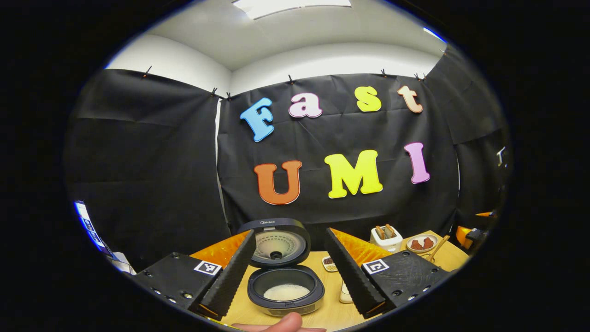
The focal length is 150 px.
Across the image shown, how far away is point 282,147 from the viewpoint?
91.5 centimetres

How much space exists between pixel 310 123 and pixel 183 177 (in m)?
0.87

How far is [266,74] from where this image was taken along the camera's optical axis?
133.1cm

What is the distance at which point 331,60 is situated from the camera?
1.02 metres

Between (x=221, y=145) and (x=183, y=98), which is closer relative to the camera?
(x=183, y=98)

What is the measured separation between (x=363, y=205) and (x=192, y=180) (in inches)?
39.59

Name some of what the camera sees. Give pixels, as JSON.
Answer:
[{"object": "dark rice cooker", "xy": [286, 299]}, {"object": "spoon", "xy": [436, 249]}]

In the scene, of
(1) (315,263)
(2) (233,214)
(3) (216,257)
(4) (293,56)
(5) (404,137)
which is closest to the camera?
(3) (216,257)

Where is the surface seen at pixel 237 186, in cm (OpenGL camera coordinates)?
(-37.5, -15.5, -92.1)

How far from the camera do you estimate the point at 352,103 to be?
83.2cm

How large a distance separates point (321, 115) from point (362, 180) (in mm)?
522

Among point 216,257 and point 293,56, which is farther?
point 293,56

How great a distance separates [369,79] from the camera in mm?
815

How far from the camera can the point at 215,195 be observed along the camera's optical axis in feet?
2.87

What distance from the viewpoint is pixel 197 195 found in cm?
74.2

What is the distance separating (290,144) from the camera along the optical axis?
2.977ft

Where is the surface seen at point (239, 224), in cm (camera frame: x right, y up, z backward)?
(-37.8, -45.5, -90.0)

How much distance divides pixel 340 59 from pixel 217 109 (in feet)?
3.99
